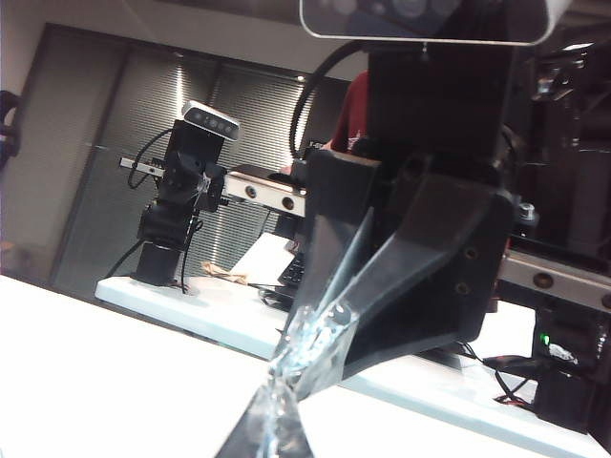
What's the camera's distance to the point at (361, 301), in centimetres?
Depth: 12.3 centimetres.
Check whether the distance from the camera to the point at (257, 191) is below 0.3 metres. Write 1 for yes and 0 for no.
1
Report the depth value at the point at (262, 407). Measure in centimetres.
Approximately 8.6 centimetres.
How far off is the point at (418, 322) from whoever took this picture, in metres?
0.147 metres or so.
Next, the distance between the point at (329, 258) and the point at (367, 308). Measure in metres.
roughly 0.022 metres
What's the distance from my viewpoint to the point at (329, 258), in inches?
5.4 inches, roughly.
